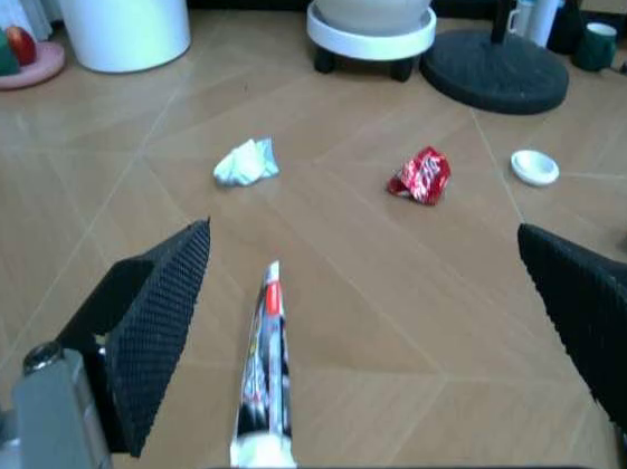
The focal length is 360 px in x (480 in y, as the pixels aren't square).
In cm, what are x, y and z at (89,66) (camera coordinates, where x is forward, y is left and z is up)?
(106.3, 65.7, 37.1)

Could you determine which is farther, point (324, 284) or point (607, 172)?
point (607, 172)

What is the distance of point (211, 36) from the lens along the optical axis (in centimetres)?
126.4

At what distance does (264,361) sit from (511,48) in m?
1.02

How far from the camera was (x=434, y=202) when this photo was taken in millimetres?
686

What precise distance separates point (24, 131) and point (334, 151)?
746 mm

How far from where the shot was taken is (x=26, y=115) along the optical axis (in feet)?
3.01

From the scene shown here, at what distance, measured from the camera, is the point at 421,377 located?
0.48m

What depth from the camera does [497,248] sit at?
62.7 centimetres

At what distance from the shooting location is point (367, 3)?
91.3 cm

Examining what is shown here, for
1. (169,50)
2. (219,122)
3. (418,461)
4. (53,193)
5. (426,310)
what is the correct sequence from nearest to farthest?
(418,461), (426,310), (53,193), (219,122), (169,50)

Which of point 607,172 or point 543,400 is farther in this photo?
point 607,172

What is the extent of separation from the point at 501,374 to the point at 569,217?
349 mm

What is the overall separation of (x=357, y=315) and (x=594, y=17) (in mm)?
1189

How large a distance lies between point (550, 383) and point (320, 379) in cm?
31.1

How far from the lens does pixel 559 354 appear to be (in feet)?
1.64

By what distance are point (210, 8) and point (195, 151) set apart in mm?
849

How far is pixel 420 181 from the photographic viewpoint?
680 millimetres

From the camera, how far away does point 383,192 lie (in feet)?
2.37

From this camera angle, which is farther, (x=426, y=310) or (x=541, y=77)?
(x=541, y=77)

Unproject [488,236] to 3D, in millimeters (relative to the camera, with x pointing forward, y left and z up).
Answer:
(645, -320, -2)

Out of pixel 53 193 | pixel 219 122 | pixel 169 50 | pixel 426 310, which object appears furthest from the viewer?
pixel 169 50

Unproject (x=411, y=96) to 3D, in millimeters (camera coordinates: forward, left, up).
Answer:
(977, -271, 285)
